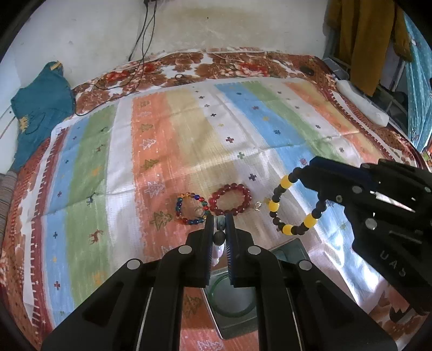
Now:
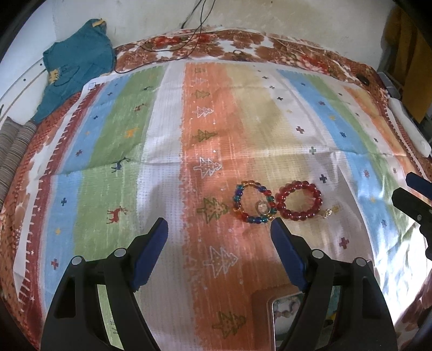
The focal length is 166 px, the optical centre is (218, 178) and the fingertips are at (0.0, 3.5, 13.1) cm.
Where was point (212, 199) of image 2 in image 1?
[160, 212]
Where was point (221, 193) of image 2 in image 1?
[166, 206]
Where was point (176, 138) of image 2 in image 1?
[129, 170]
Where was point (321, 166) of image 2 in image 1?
[251, 166]
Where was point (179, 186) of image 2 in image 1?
[136, 207]
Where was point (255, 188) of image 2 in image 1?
[191, 197]
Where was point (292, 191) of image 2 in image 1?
[222, 194]
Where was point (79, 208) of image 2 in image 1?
[67, 238]
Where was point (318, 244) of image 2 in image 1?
[253, 233]
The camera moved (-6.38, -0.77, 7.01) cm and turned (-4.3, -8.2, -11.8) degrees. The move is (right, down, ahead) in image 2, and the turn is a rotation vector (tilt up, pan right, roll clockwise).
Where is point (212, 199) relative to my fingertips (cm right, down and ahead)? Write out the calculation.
Match in image 1: (160, 212)
Lens distortion: too large to triangulate
Depth ≈ 22.3 cm
Right of the camera = (x - centre x) · depth / focal length = (212 - 218) · 22.3 / 166 = -0.8 cm
Down from the camera = (y - centre y) · depth / focal length = (199 - 178) · 22.3 / 166 = 2.8 cm
Offset = (right, down, depth) - fingertips = (-0.8, 2.8, 22.3) - (0.0, 3.5, 13.1) = (-0.8, -0.7, 9.2) cm
Is that point where the fingertips would close? no
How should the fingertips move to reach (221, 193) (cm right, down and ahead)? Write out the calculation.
Match in image 1: (166, 206)
Lens distortion: too large to triangulate
Depth ≈ 22.9 cm
Right of the camera = (x - centre x) · depth / focal length = (221 - 218) · 22.9 / 166 = 0.4 cm
Down from the camera = (y - centre y) · depth / focal length = (193 - 178) · 22.9 / 166 = 2.1 cm
Offset = (right, down, depth) - fingertips = (0.4, 2.1, 22.9) - (0.0, 3.5, 13.1) = (0.4, -1.4, 9.8) cm
Is that point where the fingertips would close? no
